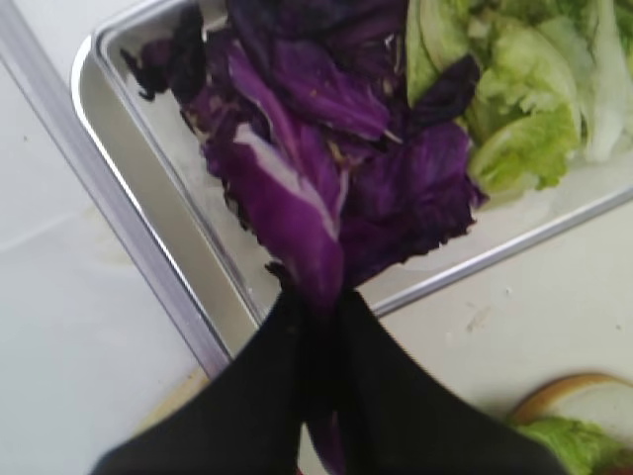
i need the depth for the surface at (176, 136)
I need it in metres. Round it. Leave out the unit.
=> 0.20
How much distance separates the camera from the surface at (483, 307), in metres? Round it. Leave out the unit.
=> 0.23
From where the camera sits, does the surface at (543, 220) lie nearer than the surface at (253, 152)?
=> No.
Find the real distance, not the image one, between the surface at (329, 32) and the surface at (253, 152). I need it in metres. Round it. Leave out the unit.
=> 0.09
